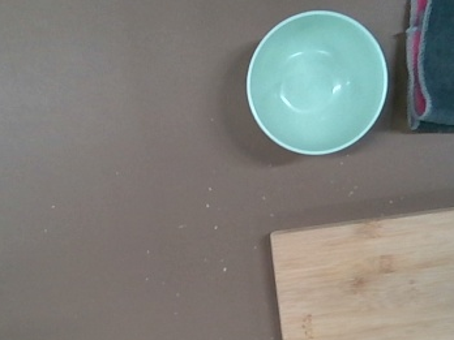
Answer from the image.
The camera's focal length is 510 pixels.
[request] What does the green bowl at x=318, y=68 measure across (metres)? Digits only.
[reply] 0.118
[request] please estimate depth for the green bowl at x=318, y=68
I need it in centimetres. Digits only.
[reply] 46.3
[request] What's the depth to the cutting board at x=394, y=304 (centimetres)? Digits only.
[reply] 50.7
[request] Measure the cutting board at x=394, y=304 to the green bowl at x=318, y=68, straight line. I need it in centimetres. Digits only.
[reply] 24.4
